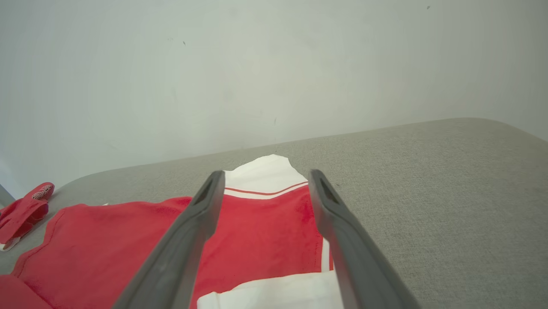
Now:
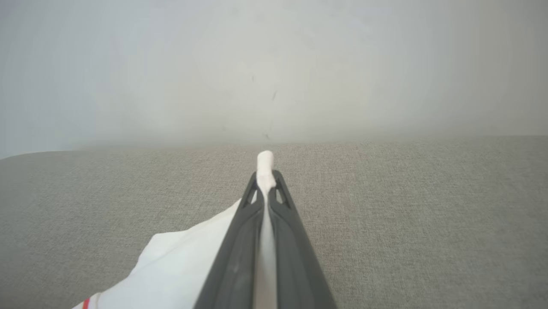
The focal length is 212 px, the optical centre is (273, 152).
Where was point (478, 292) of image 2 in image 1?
[417, 155]
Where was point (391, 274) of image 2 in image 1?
[374, 156]
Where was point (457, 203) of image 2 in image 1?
[413, 134]
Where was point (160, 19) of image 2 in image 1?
[238, 77]
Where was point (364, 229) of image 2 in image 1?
[361, 147]
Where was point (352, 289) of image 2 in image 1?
[356, 161]
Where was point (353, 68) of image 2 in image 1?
[349, 85]
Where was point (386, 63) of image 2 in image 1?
[367, 79]
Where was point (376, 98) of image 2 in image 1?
[368, 101]
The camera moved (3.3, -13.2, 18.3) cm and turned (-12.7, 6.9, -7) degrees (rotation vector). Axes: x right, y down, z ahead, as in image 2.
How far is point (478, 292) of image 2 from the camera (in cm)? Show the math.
Match in image 1: (417, 155)
Lens distortion: too large to triangulate
Estimated depth ≈ 13.0 cm
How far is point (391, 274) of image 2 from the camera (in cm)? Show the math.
Match in image 1: (374, 156)
Lens distortion: small
With the camera's turn undone = (374, 156) rotated by (12.7, -6.9, 7) degrees = (347, 120)
Disparity in y = 120 - 274 = -154 px
Pixels from centre = 120 - 152 = -32 px
Depth = (focal length · move down - pixels from centre · move ahead) / disparity = (212 · (-13.2) - (-32) · 18.3) / (-154) = (-2798.4 - (-585.6)) / (-154) = -2212.8 / (-154) = 14.4 cm
